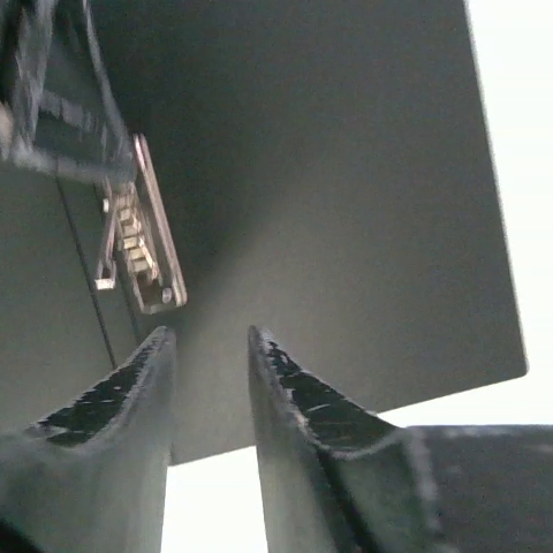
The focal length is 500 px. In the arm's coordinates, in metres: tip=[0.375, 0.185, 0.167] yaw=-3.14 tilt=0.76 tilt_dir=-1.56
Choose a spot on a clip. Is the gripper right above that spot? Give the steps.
Clip: at (143, 248)
Going straight down, the gripper lands at: (214, 276)
Offset right in the image ≈ -0.042 m
Offset up in the image ≈ 0.017 m
Image right, in the arm's axes = (cos(yaw), sin(yaw)) = (cos(-3.14), sin(-3.14)) = (-1.000, -0.002)
Image up, in the arm's axes = (-sin(yaw), cos(yaw)) = (0.002, -1.000)
Move = offset right × image right + offset up × image up = -0.042 × (-1.000, -0.002) + 0.017 × (0.002, -1.000) = (0.042, -0.017) m
New position = tip + move = (0.375, 0.185) + (0.042, -0.017) = (0.417, 0.168) m
Distance to move = √(0.042² + (-0.017)²) = 0.045 m
Lined up (within 0.02 m)? 0.045 ≥ 0.02, so no
